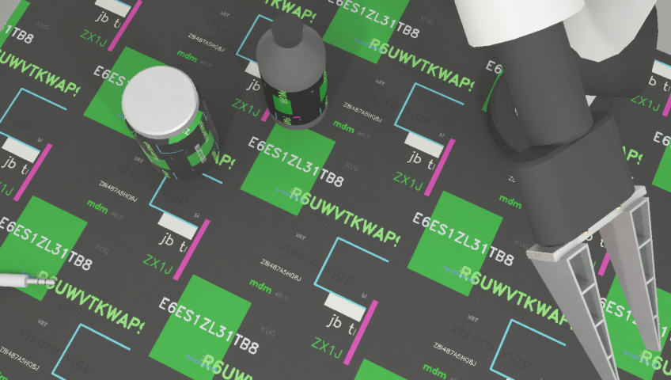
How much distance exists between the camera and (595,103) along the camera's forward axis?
89.5 centimetres

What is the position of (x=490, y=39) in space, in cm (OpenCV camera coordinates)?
(9.0, -8.7, 48.7)

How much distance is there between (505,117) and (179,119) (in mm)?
342

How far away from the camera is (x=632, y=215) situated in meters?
0.564

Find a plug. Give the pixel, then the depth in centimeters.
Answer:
(22, 280), 86.7 centimeters

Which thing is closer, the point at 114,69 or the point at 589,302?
the point at 589,302

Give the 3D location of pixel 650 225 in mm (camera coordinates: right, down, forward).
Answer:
(208, 23, 556)

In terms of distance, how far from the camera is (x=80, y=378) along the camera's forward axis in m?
0.850

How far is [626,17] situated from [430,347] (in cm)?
37.7

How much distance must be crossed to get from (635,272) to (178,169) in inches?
19.11

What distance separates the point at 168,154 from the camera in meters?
0.830

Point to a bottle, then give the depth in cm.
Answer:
[293, 73], 80.5 cm

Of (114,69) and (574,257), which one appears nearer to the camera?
(574,257)

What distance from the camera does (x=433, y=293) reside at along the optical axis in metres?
0.871

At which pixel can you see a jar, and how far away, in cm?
(170, 122), 78.9 cm

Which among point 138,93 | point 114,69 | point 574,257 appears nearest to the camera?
point 574,257

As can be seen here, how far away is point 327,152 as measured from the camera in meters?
0.919

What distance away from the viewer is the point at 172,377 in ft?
2.785

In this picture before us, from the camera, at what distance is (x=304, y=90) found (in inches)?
32.77

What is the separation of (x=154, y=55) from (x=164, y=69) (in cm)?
16.2
